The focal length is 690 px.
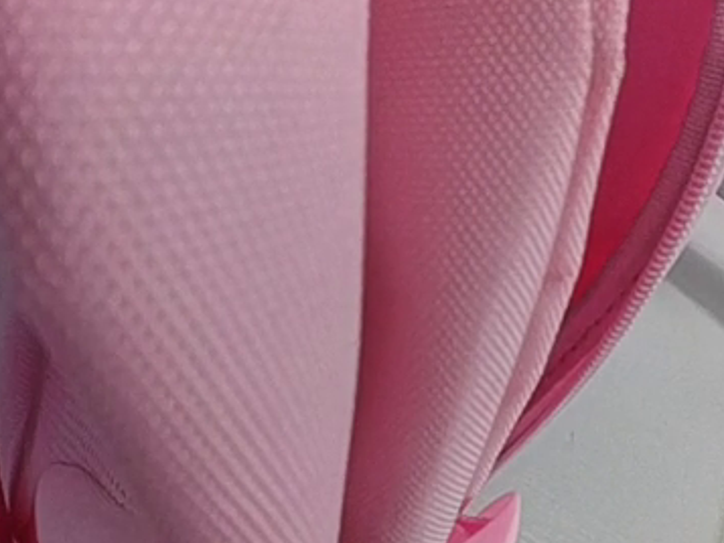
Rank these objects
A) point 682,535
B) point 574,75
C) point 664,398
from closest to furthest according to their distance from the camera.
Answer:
point 574,75
point 682,535
point 664,398

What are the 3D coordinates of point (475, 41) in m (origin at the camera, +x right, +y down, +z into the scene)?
(0.012, -0.024, 0.069)

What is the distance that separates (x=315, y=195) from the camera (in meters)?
0.059

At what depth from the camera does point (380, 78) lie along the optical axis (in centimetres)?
7.1

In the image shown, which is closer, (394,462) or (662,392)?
(394,462)

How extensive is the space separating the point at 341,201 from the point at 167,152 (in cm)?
1.9

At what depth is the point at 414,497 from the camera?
0.083 metres

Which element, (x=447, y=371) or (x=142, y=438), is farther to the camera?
(x=447, y=371)

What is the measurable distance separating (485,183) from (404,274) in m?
0.013

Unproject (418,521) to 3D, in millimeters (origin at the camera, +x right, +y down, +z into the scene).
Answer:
(8, 32, 84)

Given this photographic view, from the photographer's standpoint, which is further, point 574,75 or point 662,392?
point 662,392

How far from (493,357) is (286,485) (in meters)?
0.030

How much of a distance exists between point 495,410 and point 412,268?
0.023m

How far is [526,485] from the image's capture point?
1.332ft

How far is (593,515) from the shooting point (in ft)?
1.333

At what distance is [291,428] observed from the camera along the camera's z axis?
60 mm

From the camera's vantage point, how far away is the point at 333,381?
65mm

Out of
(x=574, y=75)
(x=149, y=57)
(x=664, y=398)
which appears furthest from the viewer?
(x=664, y=398)

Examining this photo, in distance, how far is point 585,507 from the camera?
409 mm

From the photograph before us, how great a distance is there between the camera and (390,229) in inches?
2.92

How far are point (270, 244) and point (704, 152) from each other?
66mm

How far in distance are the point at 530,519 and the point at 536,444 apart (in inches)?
2.03

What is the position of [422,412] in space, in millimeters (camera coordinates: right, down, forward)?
(7, 16, 79)
